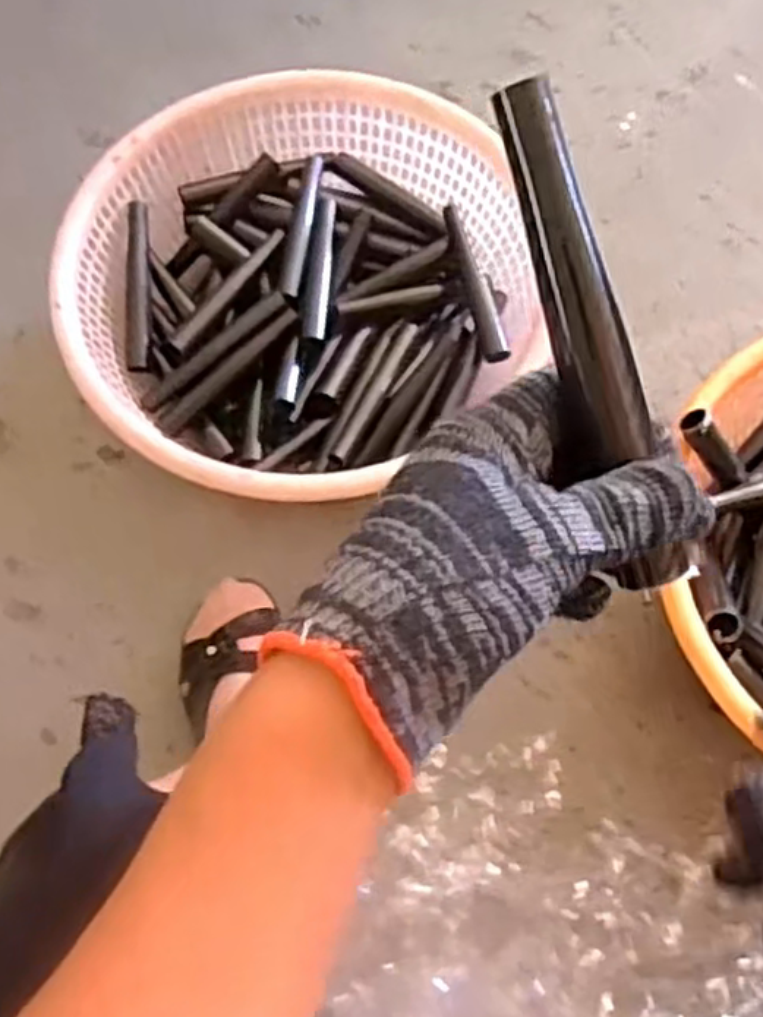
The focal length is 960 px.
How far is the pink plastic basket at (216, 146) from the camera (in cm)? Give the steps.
Endpoints: (48, 296), (539, 296)
Real size ≈ 42.7 cm
Size in pixels = 539 - 48 = 491 px
Distance from the camera = focal length × real size / size in pixels = 960 × 42.7 / 491 = 83.5 cm
